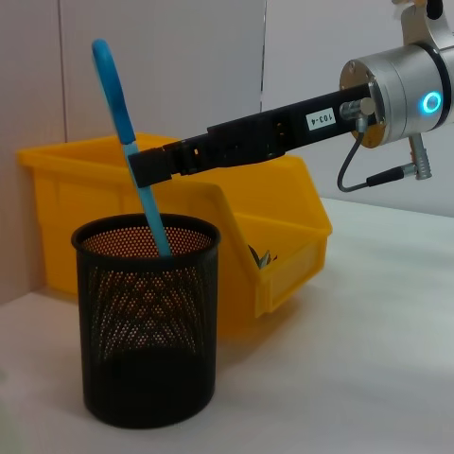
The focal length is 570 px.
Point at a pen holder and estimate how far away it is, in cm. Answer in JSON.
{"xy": [146, 322], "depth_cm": 31.1}
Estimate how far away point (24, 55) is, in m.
0.44
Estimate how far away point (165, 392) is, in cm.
32.5
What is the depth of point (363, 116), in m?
0.33
